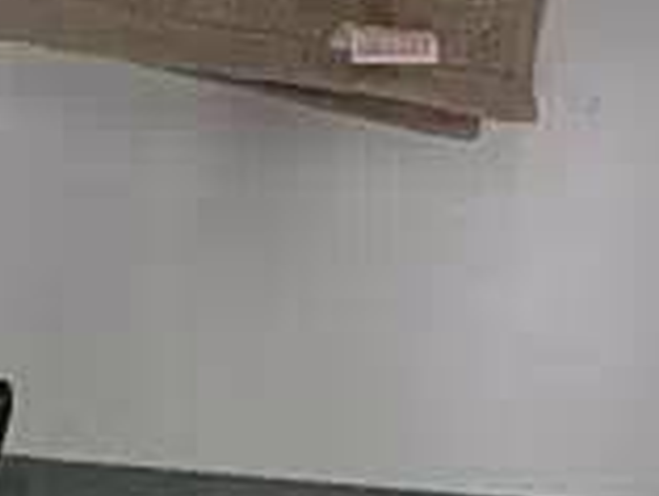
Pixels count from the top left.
Looking through the camera, the surface at column 350, row 422 is about 340 mm away.
Measured from the camera, the farther of the surface at column 493, row 393 and the surface at column 18, row 140 is the surface at column 493, row 393.
Going straight from the surface at column 18, row 140 to the surface at column 392, row 35 covers 117 mm.
